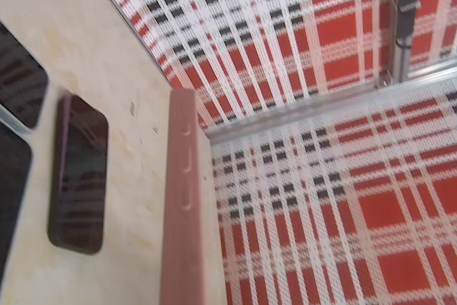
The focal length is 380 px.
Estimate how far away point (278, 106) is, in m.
0.926
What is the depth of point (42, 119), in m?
0.366
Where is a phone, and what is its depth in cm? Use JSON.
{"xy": [78, 198], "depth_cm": 37.1}
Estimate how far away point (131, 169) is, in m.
0.513
